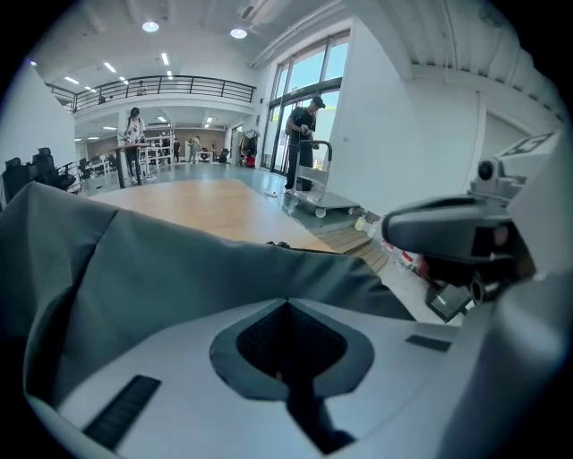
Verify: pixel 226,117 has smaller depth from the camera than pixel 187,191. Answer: No
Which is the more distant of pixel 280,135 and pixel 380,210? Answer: Pixel 280,135
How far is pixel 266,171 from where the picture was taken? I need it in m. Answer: Roughly 4.31 m
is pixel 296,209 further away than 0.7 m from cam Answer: Yes
